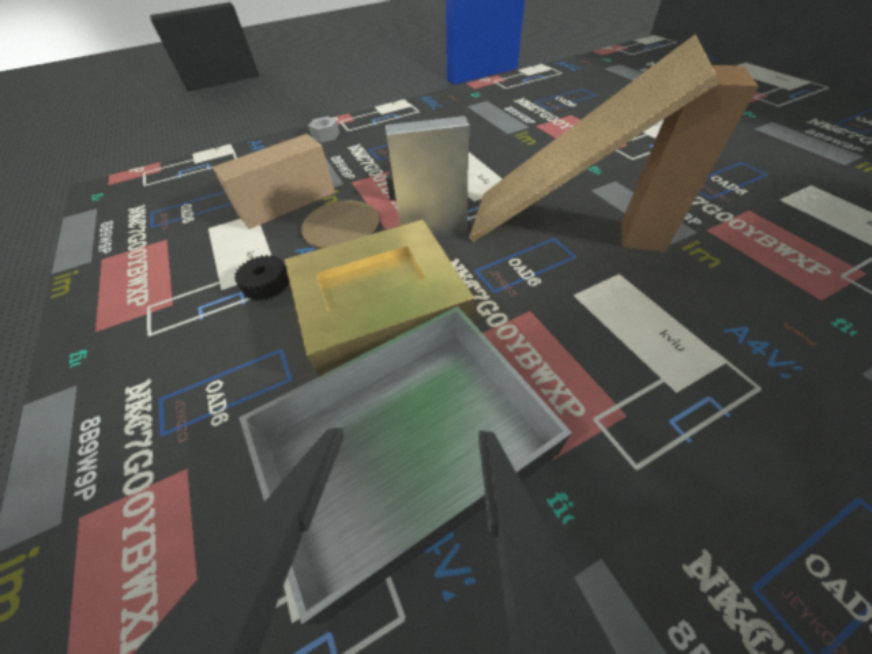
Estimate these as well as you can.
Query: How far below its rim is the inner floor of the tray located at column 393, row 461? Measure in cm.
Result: 3.6 cm.
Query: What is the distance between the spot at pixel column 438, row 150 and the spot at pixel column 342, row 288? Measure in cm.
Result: 15.5 cm.
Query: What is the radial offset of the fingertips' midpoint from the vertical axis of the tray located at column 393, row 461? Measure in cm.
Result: 5.6 cm.
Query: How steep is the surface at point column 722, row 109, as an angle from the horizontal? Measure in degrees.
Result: 90°.
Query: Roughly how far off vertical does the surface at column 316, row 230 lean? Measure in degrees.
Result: 90°.
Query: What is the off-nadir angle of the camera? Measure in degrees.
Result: 38°.
